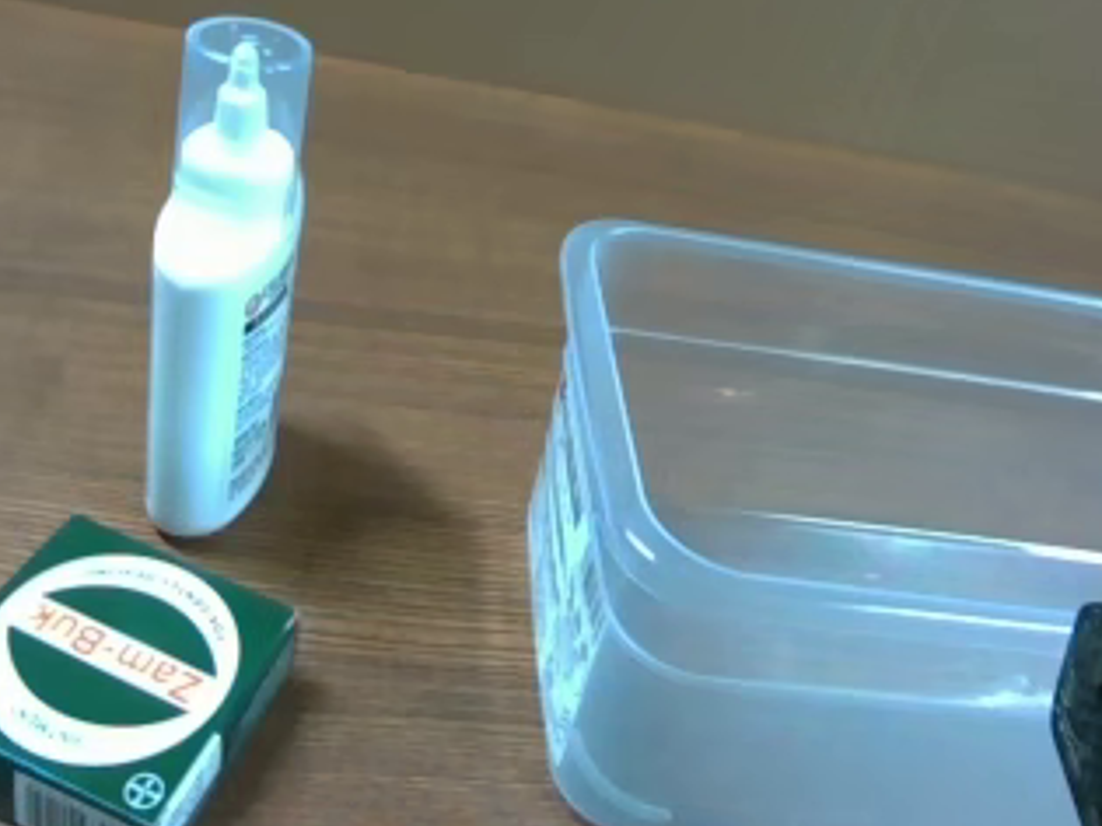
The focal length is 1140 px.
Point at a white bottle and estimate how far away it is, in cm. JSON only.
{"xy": [225, 236], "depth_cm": 26.7}
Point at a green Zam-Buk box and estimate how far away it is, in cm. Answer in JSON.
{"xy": [124, 645], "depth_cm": 25.2}
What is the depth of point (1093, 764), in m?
0.090
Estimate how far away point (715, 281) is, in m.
0.315
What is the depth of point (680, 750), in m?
0.242
